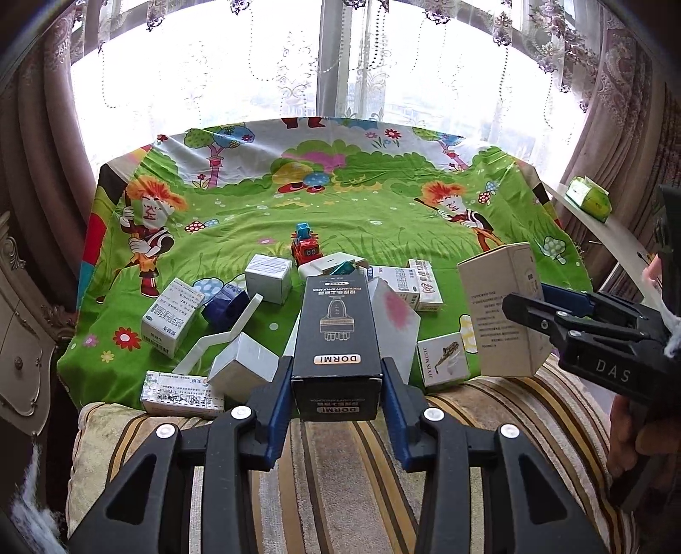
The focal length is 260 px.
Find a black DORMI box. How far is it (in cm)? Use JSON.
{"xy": [336, 379], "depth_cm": 9.6}
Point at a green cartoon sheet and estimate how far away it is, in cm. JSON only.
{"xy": [190, 204], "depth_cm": 41.6}
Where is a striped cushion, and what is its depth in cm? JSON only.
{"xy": [336, 493], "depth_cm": 11.0}
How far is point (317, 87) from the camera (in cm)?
51.4
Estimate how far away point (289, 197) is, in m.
0.480
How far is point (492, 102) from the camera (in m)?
0.532
